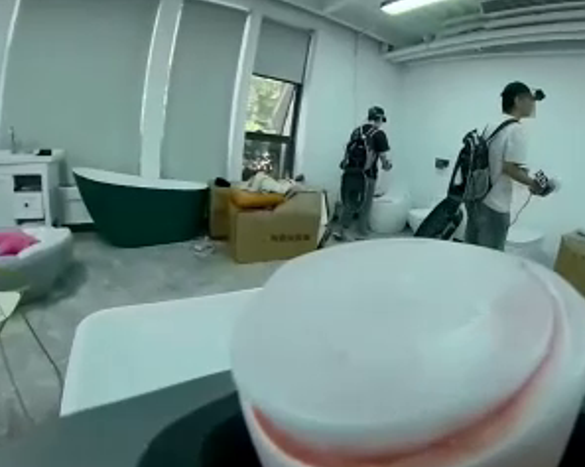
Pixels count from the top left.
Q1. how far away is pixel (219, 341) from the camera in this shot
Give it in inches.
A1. 36.4 in.

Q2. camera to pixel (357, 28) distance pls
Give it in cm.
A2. 325.5 cm.

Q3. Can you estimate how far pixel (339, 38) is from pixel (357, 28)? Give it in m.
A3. 0.298 m.

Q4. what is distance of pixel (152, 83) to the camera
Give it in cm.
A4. 295.1 cm.

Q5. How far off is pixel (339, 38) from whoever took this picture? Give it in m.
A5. 3.487 m.

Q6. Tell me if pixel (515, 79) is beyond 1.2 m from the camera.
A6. Yep.

